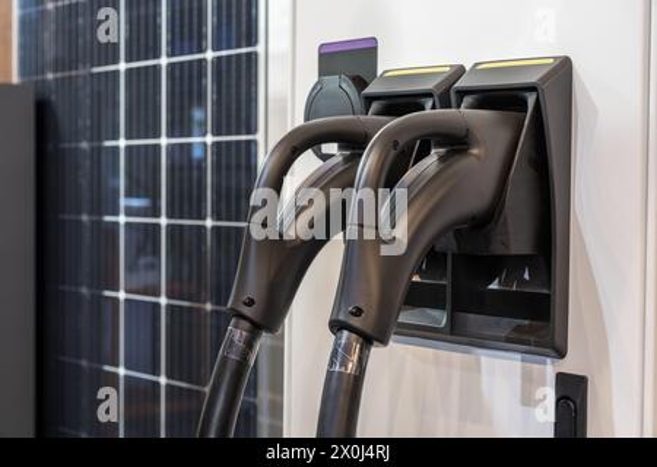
Measured across, the black cable @ column 229, row 380 comes to 0.04 metres.
The purple indicator light and the black plastic housing @ column 519, row 235 differ in depth, and the closer of them is the black plastic housing.
At full length, the black plastic housing @ column 519, row 235 measures close to 0.34 metres.
The distance from the camera to the black cable @ column 229, row 380 is 1.52 metres.
